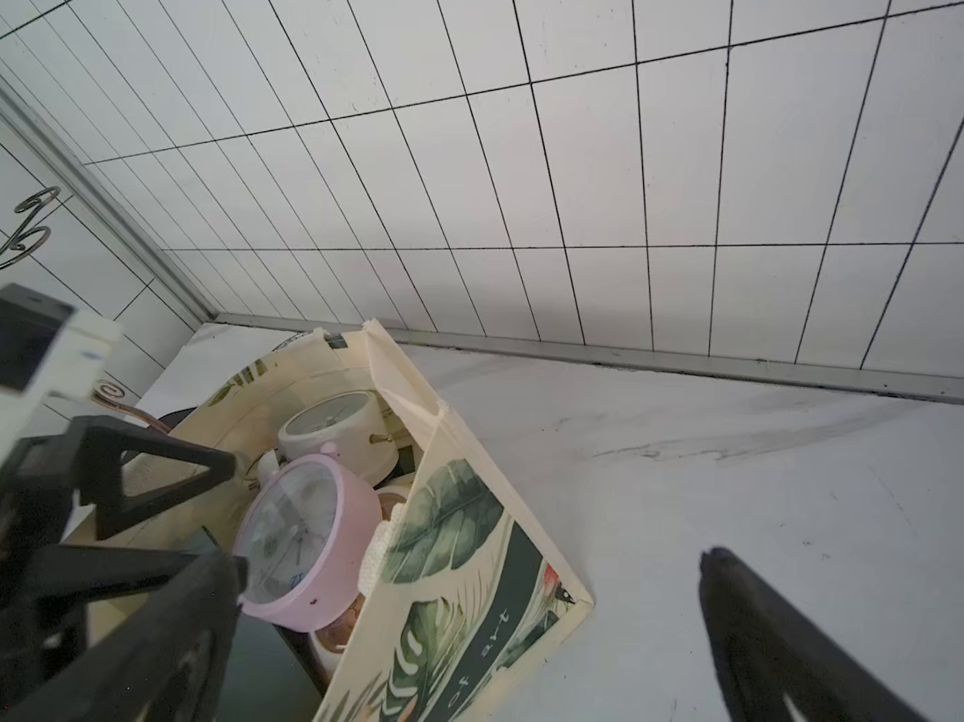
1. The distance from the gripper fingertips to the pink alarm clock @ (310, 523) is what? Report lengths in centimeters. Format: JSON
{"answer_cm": 21.8}
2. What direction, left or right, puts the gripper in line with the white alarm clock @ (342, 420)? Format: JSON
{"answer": "left"}
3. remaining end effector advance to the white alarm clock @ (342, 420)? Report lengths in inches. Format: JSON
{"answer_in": 7.7}
